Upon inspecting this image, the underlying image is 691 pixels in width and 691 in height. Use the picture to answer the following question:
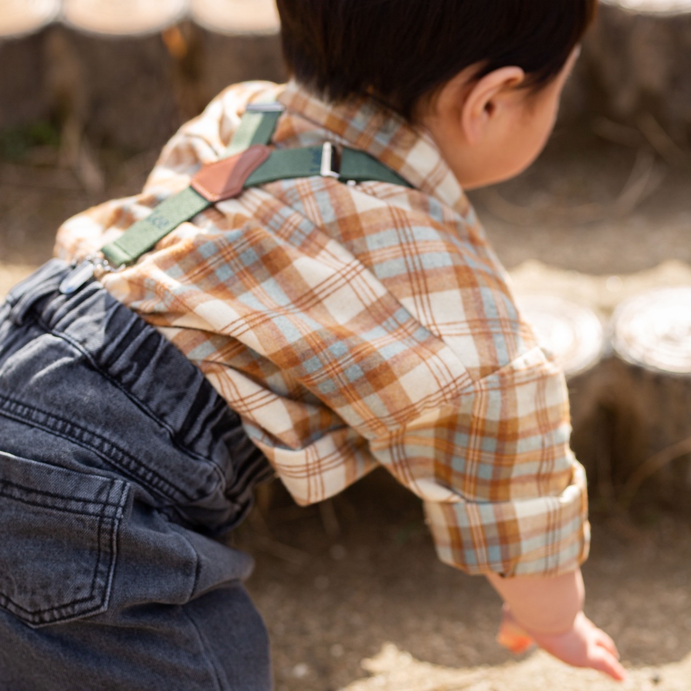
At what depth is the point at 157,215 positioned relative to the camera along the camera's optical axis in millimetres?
929

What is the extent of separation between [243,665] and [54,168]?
79.5 inches

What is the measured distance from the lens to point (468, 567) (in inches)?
36.4

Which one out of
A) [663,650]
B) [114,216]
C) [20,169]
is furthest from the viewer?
[20,169]

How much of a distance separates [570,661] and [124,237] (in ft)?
2.29

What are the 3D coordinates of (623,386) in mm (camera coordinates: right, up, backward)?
(496, -74, -1537)

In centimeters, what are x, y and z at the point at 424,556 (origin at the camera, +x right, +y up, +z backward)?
(15, -40, -165)

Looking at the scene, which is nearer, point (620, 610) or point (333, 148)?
point (333, 148)

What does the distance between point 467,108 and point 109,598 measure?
2.03 ft

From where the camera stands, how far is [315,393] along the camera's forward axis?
0.84 metres

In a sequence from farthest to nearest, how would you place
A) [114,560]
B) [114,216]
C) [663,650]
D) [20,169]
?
[20,169]
[663,650]
[114,216]
[114,560]

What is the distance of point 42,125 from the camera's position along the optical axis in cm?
262

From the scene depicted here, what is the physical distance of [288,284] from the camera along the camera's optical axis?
86 cm

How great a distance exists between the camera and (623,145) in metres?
2.48

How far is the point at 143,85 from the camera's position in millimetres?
2527

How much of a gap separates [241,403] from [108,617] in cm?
24

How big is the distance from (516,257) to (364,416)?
1.39 meters

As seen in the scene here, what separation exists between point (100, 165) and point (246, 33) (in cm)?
64

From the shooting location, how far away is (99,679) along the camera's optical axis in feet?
2.78

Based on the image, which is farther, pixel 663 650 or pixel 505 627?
pixel 663 650

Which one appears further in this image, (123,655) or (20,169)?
(20,169)

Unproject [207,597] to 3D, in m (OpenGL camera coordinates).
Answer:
(-0.15, -0.27, -0.92)

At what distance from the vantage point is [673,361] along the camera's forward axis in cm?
146
